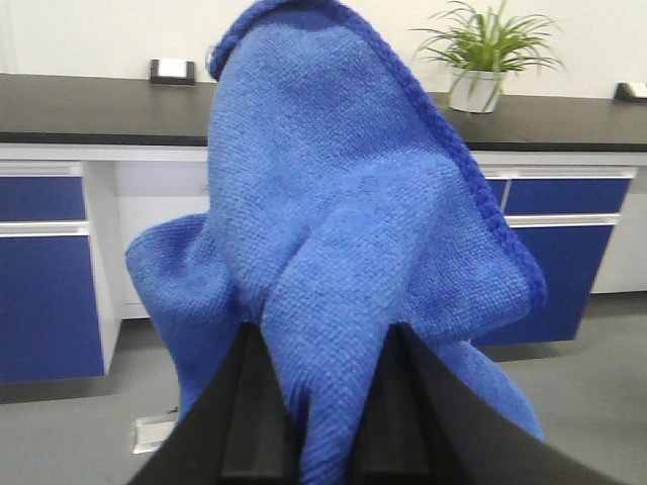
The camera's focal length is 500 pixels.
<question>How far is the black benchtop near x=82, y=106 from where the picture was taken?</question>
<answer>133.9 cm</answer>
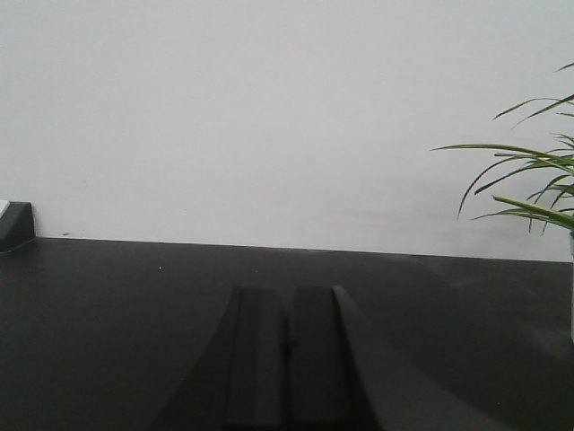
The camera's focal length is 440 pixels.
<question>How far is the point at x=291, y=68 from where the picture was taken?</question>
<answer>77.1 cm</answer>
